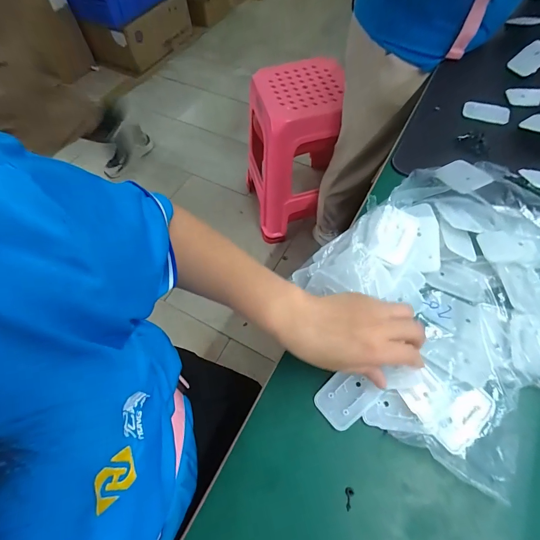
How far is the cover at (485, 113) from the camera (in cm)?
53.0
